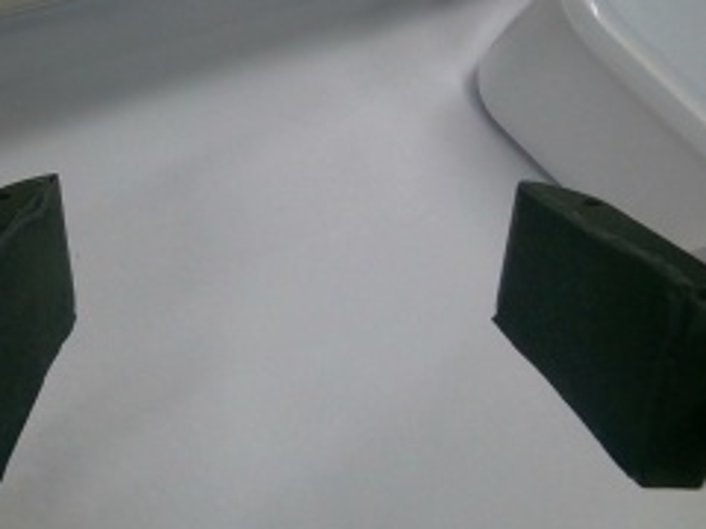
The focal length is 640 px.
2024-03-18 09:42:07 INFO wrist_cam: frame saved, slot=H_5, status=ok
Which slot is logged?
H_5
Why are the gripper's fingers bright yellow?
The gripper's fingers aren't yellow; they're a very dark green or black.
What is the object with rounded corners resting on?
A pale, plain surface.
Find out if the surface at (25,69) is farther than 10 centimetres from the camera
yes
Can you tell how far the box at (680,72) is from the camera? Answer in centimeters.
23.3 centimetres
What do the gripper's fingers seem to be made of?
They seem to be made of dark rubber or plastic.
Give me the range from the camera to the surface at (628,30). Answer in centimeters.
22.8 centimetres
